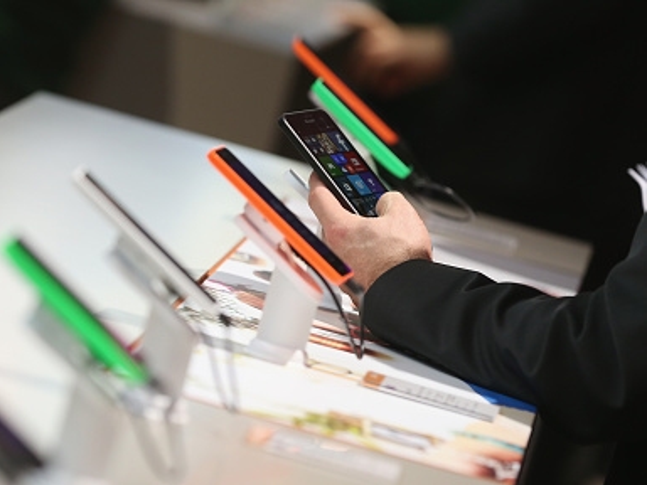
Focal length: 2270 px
The camera sees the green smartphone at (76, 315) at a depth of 4 feet.
In this image, the depth of the orange smartphone at (282, 218) is roughly 5 feet.
The distance between the lens and the brochure on table at (354, 389) is 6 feet.
